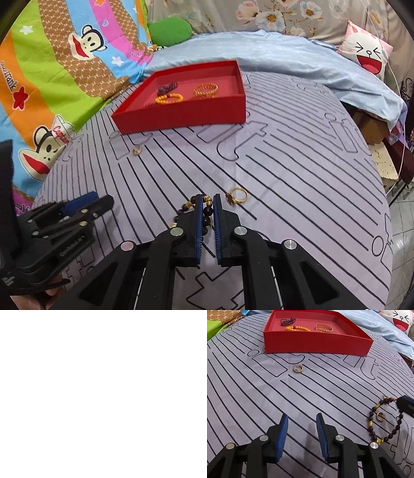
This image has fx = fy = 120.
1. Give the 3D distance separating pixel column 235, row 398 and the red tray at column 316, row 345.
17.7 cm
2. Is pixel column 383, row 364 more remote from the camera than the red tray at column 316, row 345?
yes
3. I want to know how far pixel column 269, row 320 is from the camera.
22.2 cm
